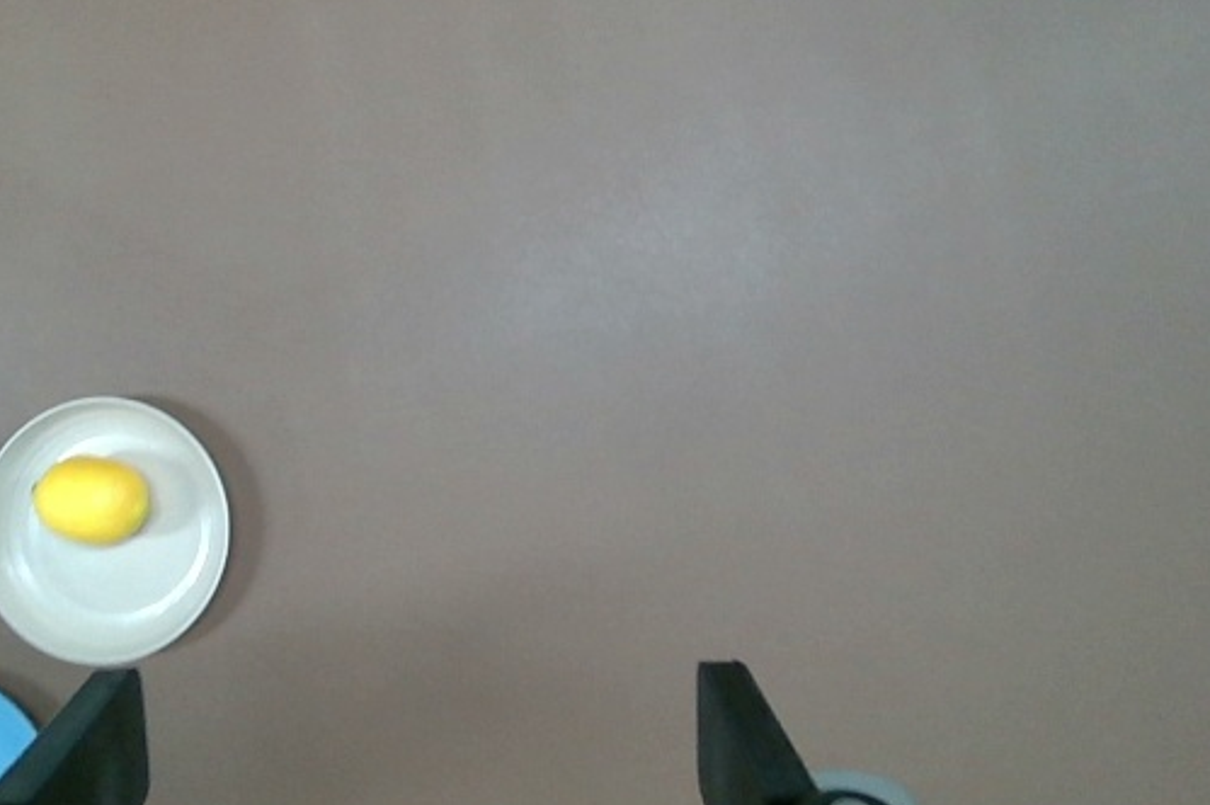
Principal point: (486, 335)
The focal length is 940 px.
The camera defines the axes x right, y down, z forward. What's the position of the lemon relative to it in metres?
(-0.283, 0.117, 0.666)
